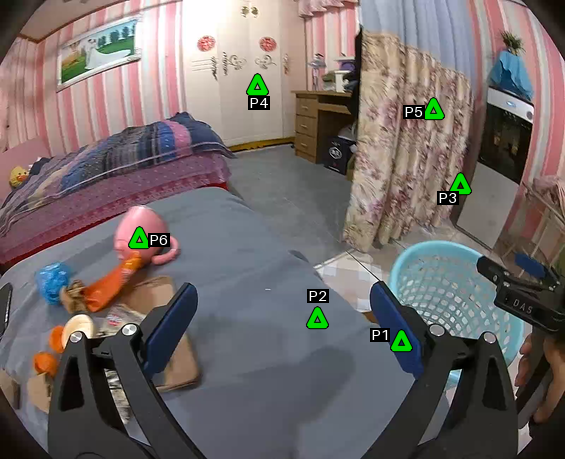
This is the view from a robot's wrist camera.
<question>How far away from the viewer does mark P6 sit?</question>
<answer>Close to 25.6 cm.</answer>
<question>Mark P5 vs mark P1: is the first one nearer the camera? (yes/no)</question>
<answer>no</answer>
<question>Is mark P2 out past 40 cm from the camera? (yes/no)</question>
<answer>no</answer>
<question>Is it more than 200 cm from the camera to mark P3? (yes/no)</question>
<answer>no</answer>
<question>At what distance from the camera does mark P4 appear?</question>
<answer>About 220.6 cm from the camera.</answer>
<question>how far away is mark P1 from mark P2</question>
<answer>I'd say 15.9 cm.</answer>
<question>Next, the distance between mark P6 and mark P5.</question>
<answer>The distance is about 107.0 cm.</answer>
